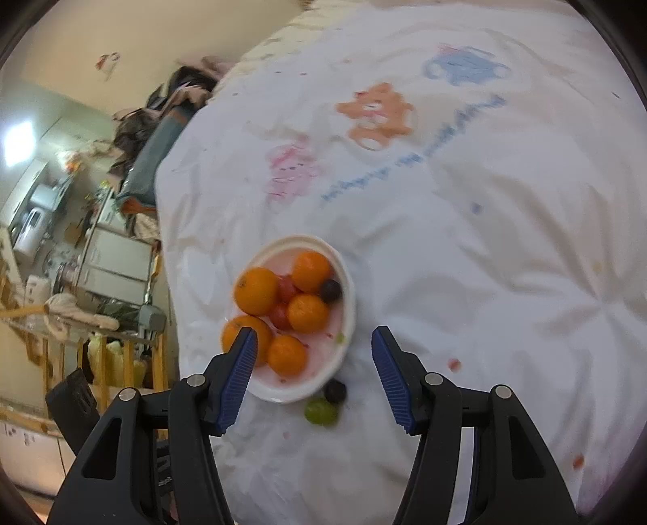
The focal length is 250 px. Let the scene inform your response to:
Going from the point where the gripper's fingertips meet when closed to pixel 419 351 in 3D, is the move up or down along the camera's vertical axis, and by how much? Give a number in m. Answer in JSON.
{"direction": "down", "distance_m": 0.031}

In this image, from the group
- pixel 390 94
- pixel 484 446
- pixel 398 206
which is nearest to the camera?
pixel 484 446

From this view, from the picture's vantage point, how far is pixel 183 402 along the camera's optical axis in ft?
0.204

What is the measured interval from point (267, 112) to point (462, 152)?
42.6 centimetres

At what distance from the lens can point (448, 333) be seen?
0.177 m

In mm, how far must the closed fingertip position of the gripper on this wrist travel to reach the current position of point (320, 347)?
136

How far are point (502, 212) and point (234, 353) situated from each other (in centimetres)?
21.8

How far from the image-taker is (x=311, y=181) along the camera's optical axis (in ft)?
1.095

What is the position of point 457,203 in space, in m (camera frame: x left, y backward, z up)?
(-0.134, -0.198, 0.060)

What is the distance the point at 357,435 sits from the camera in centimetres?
19.0

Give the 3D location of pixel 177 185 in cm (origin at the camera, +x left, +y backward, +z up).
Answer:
(32.7, -51.0, 20.0)

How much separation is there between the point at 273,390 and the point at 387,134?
33.3cm

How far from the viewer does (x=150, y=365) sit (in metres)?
1.571

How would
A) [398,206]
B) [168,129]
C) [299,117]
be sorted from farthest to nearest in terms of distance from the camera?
[168,129], [299,117], [398,206]

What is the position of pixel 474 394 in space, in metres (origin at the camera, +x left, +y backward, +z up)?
(-0.058, -0.068, -0.046)

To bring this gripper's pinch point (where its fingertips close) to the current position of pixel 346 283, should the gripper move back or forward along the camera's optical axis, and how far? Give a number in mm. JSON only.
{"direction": "forward", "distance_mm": 107}

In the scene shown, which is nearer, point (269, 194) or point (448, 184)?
point (448, 184)

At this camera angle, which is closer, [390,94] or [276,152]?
[390,94]

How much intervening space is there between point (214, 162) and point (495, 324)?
60.4cm

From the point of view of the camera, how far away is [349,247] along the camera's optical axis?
26.0 cm

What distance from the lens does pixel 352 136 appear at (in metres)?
0.298

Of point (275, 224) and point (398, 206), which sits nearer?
point (398, 206)

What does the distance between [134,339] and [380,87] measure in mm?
1667

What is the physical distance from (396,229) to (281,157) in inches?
10.20

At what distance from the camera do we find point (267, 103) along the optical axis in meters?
0.478

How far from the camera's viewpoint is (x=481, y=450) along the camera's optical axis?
1.97 inches

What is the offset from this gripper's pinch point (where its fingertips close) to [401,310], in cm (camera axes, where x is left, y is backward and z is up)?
(-7.5, -7.5, 0.0)
